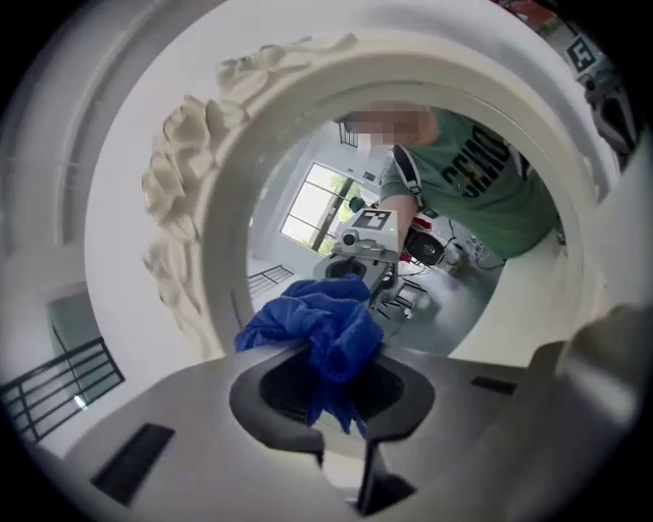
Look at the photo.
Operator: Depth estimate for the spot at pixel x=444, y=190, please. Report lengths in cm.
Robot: 41.9 cm
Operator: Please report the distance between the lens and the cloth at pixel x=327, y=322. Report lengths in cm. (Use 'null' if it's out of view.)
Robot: 9.1 cm
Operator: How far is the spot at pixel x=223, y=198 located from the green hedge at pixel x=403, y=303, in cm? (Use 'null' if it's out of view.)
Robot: null
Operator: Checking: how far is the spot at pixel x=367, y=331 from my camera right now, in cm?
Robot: 8.8 cm
